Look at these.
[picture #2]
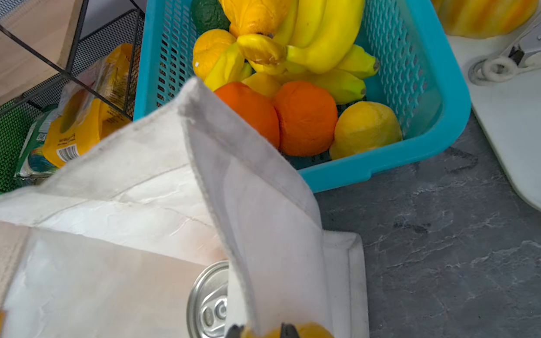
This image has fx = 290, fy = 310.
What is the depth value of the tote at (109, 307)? 224 millimeters
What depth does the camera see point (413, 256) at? 247 millimeters
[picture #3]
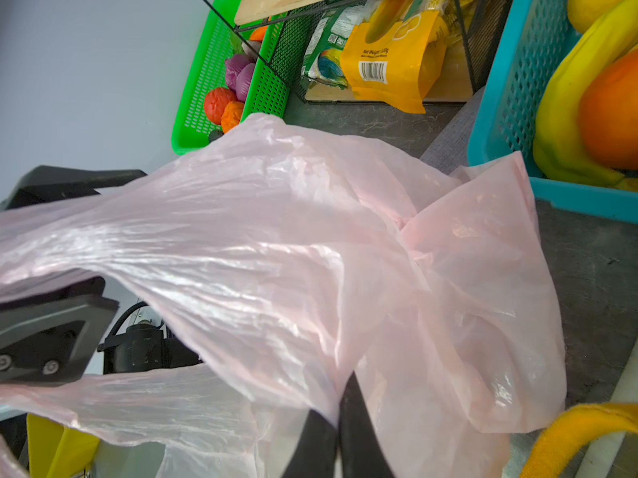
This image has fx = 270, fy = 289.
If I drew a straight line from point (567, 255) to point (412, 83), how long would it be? 216 millimeters
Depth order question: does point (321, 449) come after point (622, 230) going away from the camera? no
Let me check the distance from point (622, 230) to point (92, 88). 811 millimeters
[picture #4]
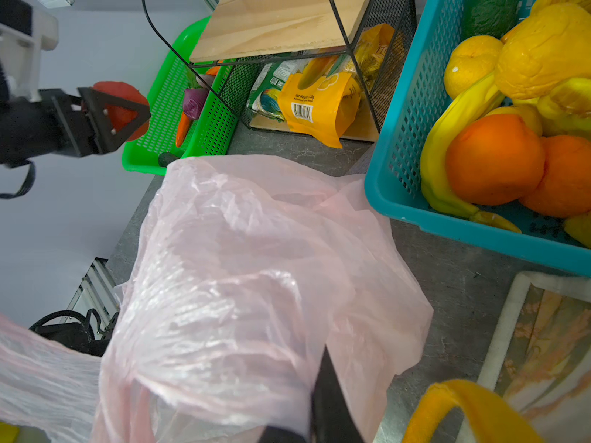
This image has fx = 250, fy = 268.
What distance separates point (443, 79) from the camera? 304 millimeters
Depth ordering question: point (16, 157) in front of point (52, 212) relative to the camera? yes
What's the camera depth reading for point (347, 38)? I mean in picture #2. 271 millimeters
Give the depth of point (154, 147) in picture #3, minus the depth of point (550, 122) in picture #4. 405 millimeters
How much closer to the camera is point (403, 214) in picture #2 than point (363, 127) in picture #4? 107 millimeters
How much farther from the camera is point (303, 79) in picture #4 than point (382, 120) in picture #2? 124 millimeters
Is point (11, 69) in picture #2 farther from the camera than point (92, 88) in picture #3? no
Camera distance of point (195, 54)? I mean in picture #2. 357 millimeters
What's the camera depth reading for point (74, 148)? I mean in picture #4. 292 millimeters
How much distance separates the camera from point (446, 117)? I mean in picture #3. 323 millimeters
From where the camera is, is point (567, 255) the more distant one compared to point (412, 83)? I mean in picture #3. no
